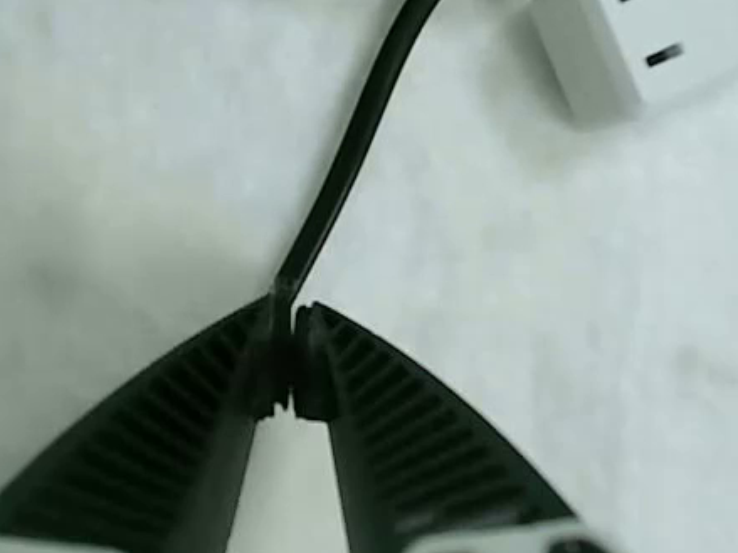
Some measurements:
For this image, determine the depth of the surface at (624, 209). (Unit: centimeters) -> 14.8 centimeters from the camera.
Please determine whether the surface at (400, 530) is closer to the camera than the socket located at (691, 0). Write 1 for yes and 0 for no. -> 1
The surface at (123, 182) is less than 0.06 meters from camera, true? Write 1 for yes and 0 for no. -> 0
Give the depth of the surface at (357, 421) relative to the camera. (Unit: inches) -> It's roughly 4.0 inches from the lens.
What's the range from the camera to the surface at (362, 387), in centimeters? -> Maybe 10.9 centimeters.
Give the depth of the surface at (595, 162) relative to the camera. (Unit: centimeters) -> I'd say 14.7 centimeters.
